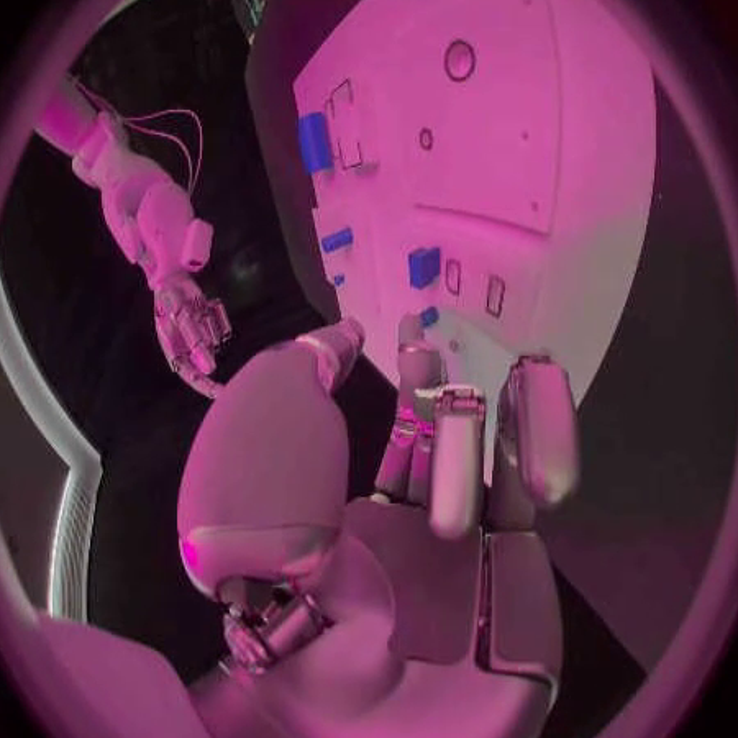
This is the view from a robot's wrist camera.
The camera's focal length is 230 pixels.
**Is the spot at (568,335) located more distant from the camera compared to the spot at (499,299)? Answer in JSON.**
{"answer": false}

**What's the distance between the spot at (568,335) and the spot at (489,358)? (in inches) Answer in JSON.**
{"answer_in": 3.0}

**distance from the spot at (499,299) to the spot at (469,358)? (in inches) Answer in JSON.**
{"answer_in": 2.6}

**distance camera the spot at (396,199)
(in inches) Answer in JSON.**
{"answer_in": 7.5}

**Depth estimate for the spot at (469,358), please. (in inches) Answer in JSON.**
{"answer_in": 8.0}

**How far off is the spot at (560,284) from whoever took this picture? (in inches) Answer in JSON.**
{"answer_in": 4.1}

